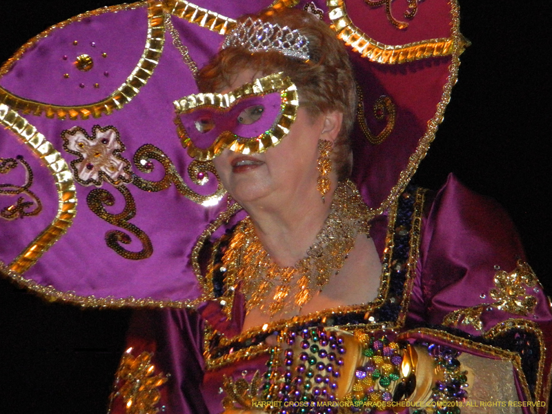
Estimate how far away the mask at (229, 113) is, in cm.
449.7
